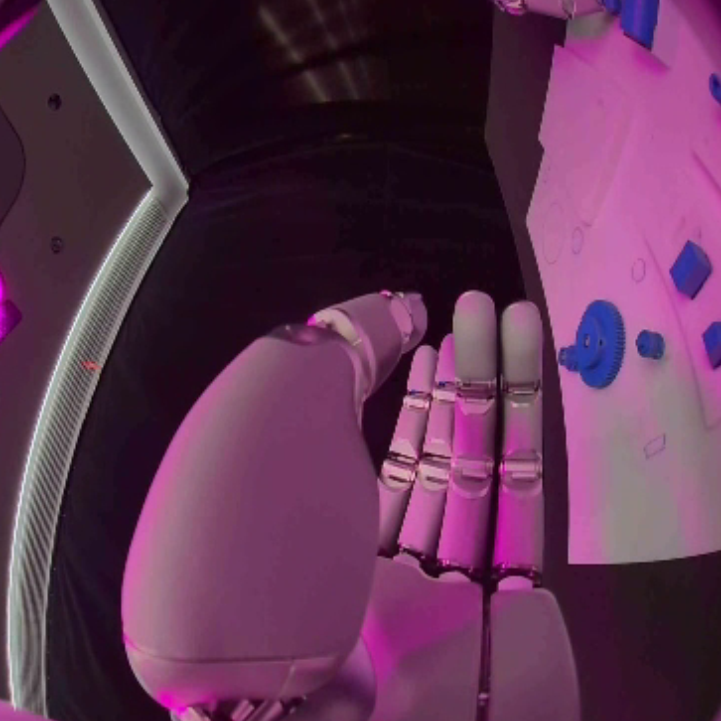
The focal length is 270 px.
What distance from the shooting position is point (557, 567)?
20.9 cm

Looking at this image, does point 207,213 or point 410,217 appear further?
point 207,213

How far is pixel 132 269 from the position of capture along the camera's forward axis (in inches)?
46.11

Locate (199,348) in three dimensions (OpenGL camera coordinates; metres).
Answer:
(-0.595, 0.047, -0.888)

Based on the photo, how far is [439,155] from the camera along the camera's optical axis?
0.95 m

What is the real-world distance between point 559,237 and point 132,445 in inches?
51.45

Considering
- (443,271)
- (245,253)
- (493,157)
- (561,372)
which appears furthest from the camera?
(245,253)

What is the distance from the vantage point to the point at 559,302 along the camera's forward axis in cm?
26.9

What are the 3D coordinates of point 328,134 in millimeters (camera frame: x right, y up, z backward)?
(-142, 916, -1184)

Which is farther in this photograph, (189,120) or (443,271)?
(189,120)

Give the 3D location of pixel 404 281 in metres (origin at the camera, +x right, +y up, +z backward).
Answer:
(0.128, 0.187, -0.776)

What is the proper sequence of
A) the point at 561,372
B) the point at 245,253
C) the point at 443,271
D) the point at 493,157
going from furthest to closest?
the point at 245,253 → the point at 443,271 → the point at 493,157 → the point at 561,372

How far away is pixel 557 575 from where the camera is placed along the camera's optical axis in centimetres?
20.5

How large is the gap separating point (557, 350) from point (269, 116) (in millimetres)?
1547

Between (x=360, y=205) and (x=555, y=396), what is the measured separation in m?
0.86

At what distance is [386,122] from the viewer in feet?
3.56

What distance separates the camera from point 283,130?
1.22 metres

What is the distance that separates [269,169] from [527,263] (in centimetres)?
132.3

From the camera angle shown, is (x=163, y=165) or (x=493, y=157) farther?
(x=163, y=165)

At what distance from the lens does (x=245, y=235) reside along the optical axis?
42.12 inches

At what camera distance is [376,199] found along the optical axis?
3.074 feet

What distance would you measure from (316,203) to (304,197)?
0.08 m

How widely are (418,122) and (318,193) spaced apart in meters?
0.53
